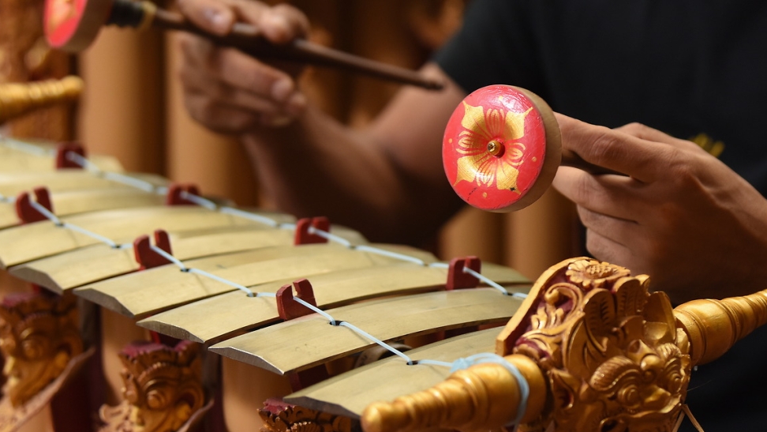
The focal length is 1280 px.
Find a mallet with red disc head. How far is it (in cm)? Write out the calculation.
Pixel: (504, 148)
Edge pixels: (443, 139), (612, 171)
Span in pixels = √((612 − 443)² + (171 − 139)²) = 172 px
Real span ≈ 10.0 cm
Distance = focal length × real span / span in pixels = 1280 × 10.0 / 172 = 74.4 cm
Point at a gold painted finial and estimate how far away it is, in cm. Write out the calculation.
Pixel: (462, 401)
Edge pixels: (362, 424), (545, 381)
Span in pixels = √((545 − 362)² + (424 − 381)²) = 188 px
Real span ≈ 10.0 cm
Distance = focal length × real span / span in pixels = 1280 × 10.0 / 188 = 68.1 cm
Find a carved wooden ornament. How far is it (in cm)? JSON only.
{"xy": [31, 359], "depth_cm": 99.9}
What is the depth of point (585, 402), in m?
0.715
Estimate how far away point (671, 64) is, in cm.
128.9
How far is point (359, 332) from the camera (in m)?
0.798
